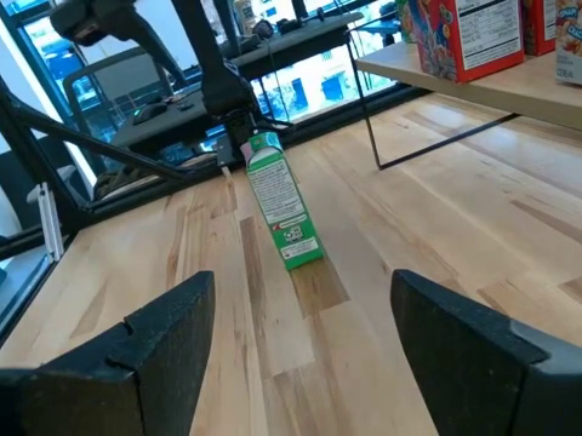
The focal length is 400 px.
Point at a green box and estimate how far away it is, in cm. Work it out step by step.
Pixel: (280, 200)
Endpoints: (253, 136), (305, 262)
Apparent size = √((305 - 253)² + (262 - 136)²) = 136 px
Physical size ≈ 13.5 cm
Depth = focal length × physical size / apparent size = 400 × 13.5 / 136 = 39.7 cm
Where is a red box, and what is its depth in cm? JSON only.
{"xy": [542, 28], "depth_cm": 24.7}
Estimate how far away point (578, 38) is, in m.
0.181
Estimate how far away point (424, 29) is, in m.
0.283
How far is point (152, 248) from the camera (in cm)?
57.1
